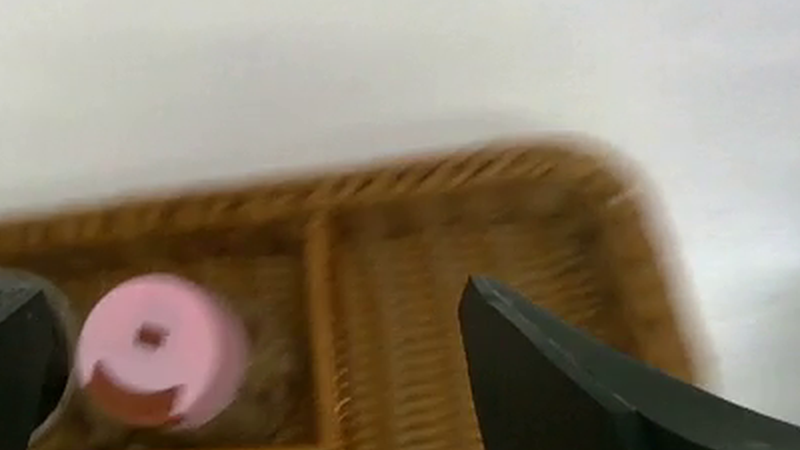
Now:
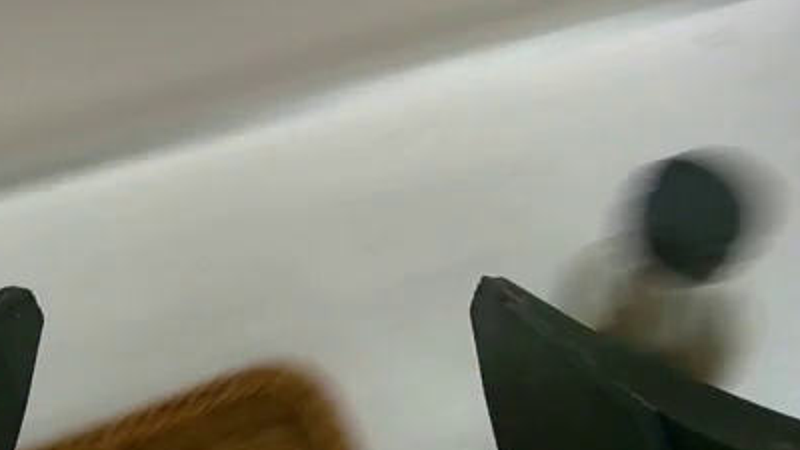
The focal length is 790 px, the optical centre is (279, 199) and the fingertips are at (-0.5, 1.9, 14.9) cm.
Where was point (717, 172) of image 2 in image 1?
out of view
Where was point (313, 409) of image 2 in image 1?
[615, 210]
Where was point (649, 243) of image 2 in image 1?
out of view
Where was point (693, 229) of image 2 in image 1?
out of view
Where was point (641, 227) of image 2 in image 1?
out of view
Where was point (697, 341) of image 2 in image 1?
out of view
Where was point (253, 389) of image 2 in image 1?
[533, 171]
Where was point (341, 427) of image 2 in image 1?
[653, 239]
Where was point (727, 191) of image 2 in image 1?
out of view
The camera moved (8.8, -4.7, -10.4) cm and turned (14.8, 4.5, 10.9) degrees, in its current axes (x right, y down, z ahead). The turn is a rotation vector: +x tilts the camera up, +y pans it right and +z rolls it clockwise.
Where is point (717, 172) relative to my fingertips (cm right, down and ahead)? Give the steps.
In image 1: out of view, so can't triangulate
Depth ≈ 22.9 cm
Right of the camera ≈ 12.9 cm
Down from the camera ≈ -0.8 cm
Offset = (right, down, depth) - fingertips = (12.9, -0.8, 22.9) - (-0.5, 1.9, 14.9) = (13.4, -2.7, 8.0) cm
Between the fingers? no
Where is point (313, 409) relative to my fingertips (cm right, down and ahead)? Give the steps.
In image 1: (615, 210)
Lens distortion: small
With the camera's turn undone = (615, 210) rotated by (-14.8, -4.5, -10.9) degrees = (567, 356)
Shift in x = 567 - 313 = 254 px
Pixels from centre = 567 - 279 = 288 px
Depth = (focal length * move right - pixels from centre * move ahead) / shift = (790 * 8.8 - 288 * (-10.4)) / 254 = (6952 - (-2995.2)) / 254 = 9947.2 / 254 = 39.2 cm
Right of the camera = (x - centre x) * depth / focal length = (313 - 279) * 39.2 / 790 = 1.7 cm
Down from the camera = (y - centre y) * depth / focal length = (409 - 199) * 39.2 / 790 = 10.4 cm
Offset = (right, down, depth) - fingertips = (1.7, 10.4, 39.2) - (-0.5, 1.9, 14.9) = (2.2, 8.5, 24.3) cm
Between the fingers? no
